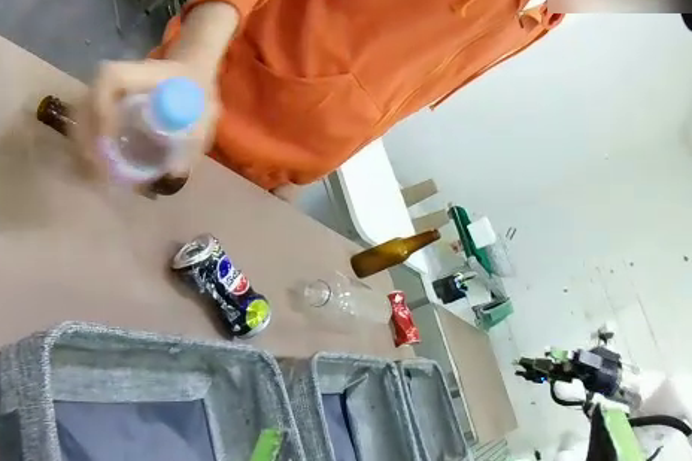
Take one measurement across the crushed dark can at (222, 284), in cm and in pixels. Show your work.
Actual span: about 13.4 cm
Edges: (185, 244), (263, 330)
Span in the image = sqrt((263 - 185)^2 + (330 - 244)^2) = 116 px
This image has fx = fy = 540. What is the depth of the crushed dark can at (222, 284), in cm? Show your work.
Depth = focal length * actual span / span in the image = 540 * 13.4 / 116 = 62.4 cm
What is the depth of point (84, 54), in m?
1.916
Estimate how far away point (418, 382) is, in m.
1.141
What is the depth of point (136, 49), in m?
2.272
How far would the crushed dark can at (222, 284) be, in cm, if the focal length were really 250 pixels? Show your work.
Depth = focal length * actual span / span in the image = 250 * 13.4 / 116 = 28.9 cm
